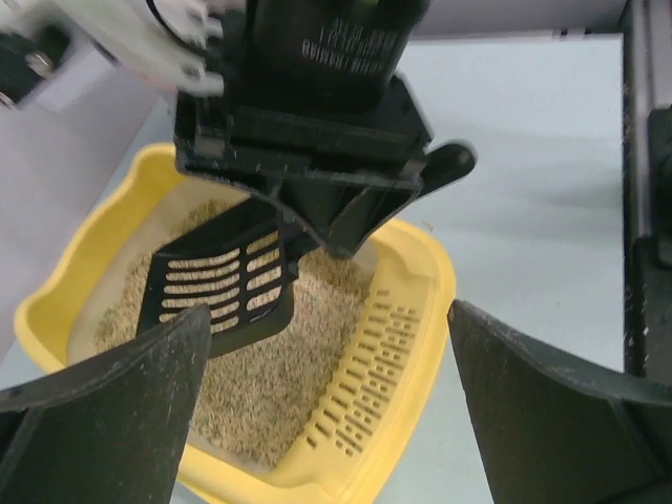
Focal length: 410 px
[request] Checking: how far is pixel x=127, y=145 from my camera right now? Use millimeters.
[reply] About 672 mm from the camera.
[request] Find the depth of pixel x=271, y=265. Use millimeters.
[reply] 259 mm.
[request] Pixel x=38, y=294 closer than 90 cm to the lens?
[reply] yes
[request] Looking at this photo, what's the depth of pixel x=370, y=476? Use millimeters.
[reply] Maybe 287 mm.
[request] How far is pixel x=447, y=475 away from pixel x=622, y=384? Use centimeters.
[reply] 33 cm
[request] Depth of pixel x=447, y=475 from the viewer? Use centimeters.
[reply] Maybe 35 cm.
